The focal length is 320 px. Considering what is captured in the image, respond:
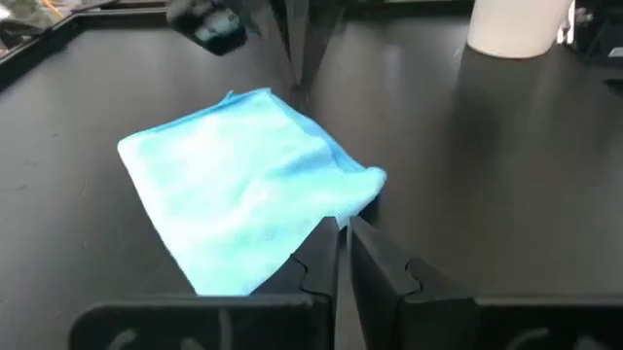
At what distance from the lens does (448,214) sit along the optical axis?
0.735ft

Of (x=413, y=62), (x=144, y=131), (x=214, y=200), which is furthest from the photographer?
(x=413, y=62)

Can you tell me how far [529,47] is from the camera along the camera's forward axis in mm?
356

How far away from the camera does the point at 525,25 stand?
0.337m

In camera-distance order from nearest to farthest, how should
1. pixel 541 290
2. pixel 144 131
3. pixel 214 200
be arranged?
pixel 541 290 → pixel 214 200 → pixel 144 131

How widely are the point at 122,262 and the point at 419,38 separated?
419mm

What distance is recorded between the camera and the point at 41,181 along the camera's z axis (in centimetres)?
27.7

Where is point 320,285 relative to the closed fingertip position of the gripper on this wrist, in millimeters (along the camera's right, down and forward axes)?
(-9, 2, -48)

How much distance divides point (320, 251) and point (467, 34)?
1.462 feet

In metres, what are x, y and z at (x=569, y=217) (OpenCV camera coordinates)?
(0.177, 0.027, 0.215)

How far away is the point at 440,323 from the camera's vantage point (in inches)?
1.78

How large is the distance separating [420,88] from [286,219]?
0.705ft

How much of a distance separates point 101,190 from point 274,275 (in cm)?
26.3

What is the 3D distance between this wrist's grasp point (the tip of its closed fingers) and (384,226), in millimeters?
119

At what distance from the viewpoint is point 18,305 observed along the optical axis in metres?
0.199

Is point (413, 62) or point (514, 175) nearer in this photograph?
point (514, 175)

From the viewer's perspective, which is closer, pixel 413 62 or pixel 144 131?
pixel 144 131

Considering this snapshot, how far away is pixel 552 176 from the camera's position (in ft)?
0.791

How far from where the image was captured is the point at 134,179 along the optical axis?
0.262m

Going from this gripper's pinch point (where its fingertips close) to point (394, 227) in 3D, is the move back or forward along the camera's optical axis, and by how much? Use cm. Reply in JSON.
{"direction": "forward", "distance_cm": 11.0}

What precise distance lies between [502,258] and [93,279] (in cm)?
26.7

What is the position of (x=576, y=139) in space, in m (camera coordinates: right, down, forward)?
(0.225, -0.033, 0.267)

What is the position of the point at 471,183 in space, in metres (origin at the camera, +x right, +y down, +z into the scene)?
(0.122, 0.004, 0.242)

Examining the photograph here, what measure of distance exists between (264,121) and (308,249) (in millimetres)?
238

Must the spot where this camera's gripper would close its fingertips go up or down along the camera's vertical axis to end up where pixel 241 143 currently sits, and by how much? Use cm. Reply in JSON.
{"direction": "up", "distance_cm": 5.0}

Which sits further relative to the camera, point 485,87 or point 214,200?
point 485,87

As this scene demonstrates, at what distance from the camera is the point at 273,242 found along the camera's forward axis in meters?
0.210
